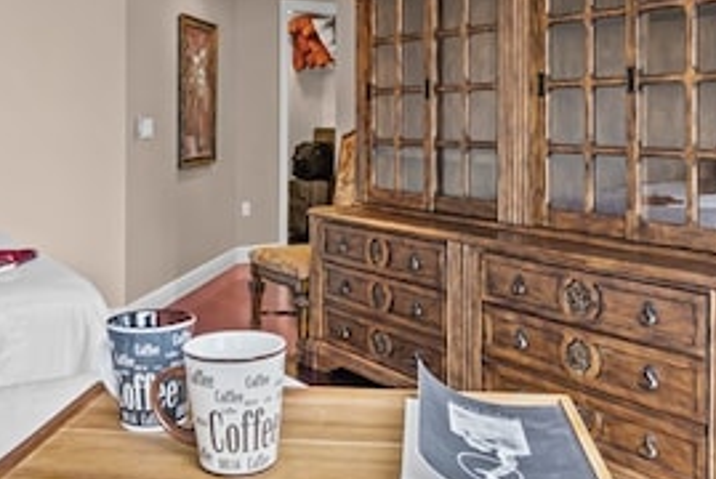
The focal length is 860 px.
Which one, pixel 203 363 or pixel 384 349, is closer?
pixel 203 363

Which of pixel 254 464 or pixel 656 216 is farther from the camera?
pixel 656 216

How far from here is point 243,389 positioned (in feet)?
3.04

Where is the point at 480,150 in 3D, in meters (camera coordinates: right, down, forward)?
(0.44, -0.33, 3.19)

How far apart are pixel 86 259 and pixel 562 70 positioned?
275 centimetres

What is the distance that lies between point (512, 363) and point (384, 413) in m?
1.74

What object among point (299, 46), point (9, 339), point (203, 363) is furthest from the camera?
point (299, 46)

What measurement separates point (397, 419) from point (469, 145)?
2.21m

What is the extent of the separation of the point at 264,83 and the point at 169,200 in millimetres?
1746

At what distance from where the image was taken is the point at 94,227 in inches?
177

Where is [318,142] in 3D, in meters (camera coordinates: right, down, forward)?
(-0.37, -0.86, 7.48)

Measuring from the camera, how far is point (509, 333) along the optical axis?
2826 mm

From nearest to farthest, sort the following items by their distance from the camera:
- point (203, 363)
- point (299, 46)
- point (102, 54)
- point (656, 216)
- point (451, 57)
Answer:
point (203, 363) → point (656, 216) → point (451, 57) → point (102, 54) → point (299, 46)

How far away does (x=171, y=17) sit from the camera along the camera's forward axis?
513 cm

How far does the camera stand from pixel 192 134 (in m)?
5.62

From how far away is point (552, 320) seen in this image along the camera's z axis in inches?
106

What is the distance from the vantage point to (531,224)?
2.99 metres

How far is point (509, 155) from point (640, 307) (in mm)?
790

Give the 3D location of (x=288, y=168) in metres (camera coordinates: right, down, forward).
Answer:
(-0.59, -0.59, 7.09)

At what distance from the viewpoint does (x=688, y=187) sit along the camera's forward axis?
2.53 metres

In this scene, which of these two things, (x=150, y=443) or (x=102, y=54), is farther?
(x=102, y=54)

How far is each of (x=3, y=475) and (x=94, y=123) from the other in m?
3.76

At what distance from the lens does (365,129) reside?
3.77 m
